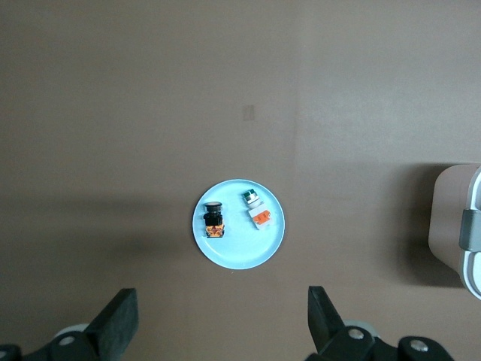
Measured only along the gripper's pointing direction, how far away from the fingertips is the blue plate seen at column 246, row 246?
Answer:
About 42.3 centimeters, forward only.
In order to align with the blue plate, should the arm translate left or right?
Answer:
It's right for the blue plate.
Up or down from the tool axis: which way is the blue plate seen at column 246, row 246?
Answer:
Go down.
